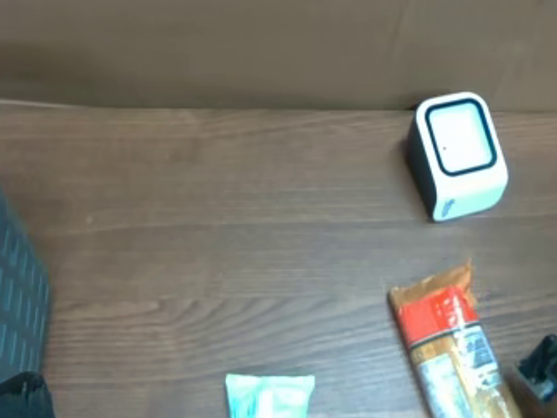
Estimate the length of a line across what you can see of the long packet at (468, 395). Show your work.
Real span ≈ 7.8 cm
Endpoints: (430, 409), (503, 383)
Apparent span = √((503 - 430)² + (409 - 383)²) = 77 px
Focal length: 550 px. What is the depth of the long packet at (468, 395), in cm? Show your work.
Distance = focal length · real span / apparent span = 550 · 7.8 / 77 = 55.7 cm
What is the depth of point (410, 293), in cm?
58.8
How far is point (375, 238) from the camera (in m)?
0.628
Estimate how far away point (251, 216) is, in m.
0.626
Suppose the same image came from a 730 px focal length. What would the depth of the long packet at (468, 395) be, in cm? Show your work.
Distance = focal length · real span / apparent span = 730 · 7.8 / 77 = 73.9 cm
